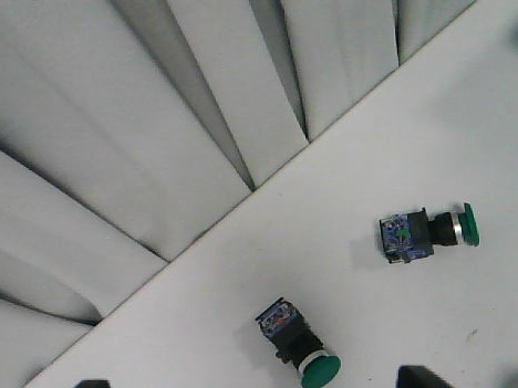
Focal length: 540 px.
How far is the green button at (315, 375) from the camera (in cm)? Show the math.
True size ≈ 3.8 cm
Edges: (302, 385), (338, 358)
Size in pixels = sqrt((338 - 302)^2 + (385 - 358)^2) = 45 px
Depth = focal length * true size / size in pixels = 540 * 3.8 / 45 = 45.6 cm
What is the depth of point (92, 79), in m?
0.340
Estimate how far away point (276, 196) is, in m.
0.559
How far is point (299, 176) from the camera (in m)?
0.560
